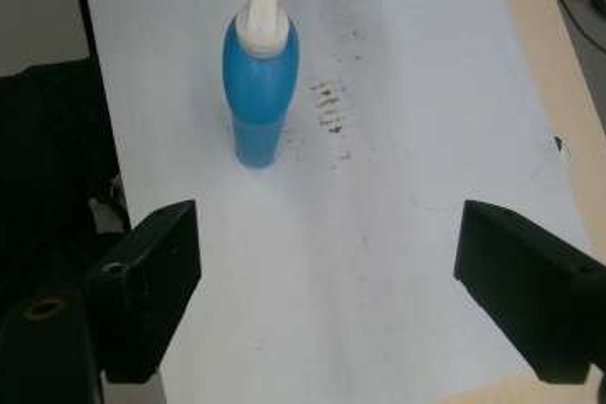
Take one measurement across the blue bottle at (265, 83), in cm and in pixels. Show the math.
True span: about 4.8 cm
Endpoints: (224, 83), (295, 83)
Span in the image = 295 - 224 = 71 px
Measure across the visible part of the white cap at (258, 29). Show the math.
True span: about 3.2 cm
Endpoints: (236, 29), (288, 29)
Span in the image = 288 - 236 = 52 px
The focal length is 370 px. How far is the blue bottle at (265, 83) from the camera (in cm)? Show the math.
Depth = focal length * true span / span in the image = 370 * 4.8 / 71 = 25.0 cm
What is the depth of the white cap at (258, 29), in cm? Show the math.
Depth = focal length * true span / span in the image = 370 * 3.2 / 52 = 22.8 cm
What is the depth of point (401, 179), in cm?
41.9
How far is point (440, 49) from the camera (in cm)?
44.7
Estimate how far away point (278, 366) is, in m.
0.378
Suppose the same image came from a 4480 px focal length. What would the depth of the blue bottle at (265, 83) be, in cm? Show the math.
Depth = focal length * true span / span in the image = 4480 * 4.8 / 71 = 302.9 cm
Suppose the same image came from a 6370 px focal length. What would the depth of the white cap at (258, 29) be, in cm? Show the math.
Depth = focal length * true span / span in the image = 6370 * 3.2 / 52 = 392.0 cm
